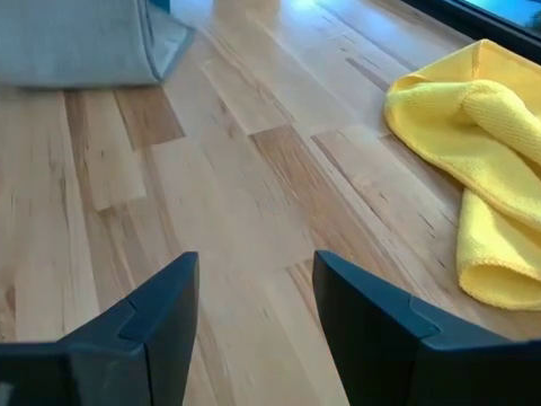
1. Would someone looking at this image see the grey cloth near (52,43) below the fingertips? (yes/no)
No
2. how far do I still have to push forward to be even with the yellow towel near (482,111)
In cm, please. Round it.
16 cm
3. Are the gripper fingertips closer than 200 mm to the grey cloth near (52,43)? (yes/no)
No
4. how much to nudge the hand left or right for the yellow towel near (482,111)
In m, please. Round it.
Right by 0.17 m
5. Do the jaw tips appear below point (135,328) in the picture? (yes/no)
No
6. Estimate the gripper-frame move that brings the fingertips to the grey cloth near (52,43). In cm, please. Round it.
Left by 16 cm, then up by 8 cm, then forward by 25 cm
